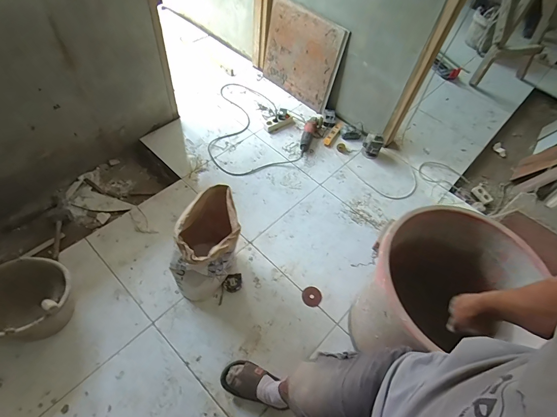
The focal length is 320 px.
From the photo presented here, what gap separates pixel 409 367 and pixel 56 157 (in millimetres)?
1676

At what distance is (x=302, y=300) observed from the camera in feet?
4.360

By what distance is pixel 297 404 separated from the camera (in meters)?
0.701

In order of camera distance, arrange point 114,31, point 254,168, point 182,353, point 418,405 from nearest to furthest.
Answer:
point 418,405, point 182,353, point 114,31, point 254,168

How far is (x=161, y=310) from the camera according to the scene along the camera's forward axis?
124.3cm

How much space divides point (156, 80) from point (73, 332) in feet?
4.067

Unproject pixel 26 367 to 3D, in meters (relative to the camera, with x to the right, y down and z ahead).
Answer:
(-0.867, 0.547, 1.103)

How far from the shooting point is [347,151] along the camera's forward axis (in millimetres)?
1878

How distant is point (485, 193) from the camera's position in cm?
178.2

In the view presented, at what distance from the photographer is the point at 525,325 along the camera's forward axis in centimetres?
47.0

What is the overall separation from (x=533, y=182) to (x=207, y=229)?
5.552 feet

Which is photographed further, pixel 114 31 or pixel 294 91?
pixel 294 91

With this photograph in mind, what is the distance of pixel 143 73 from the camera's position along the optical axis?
160.0cm

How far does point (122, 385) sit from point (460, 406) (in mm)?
1133

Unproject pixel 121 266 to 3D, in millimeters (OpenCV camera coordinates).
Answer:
(-657, 244, 1342)

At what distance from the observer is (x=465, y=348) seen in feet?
1.416

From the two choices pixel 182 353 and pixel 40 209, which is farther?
pixel 40 209

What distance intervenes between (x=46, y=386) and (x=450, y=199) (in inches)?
76.35

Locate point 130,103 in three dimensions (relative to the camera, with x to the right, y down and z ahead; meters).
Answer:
(-0.762, -0.542, 1.654)

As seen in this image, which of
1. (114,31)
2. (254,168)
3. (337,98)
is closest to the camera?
(114,31)

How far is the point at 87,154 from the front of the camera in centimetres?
161.4

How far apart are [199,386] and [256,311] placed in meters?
0.326
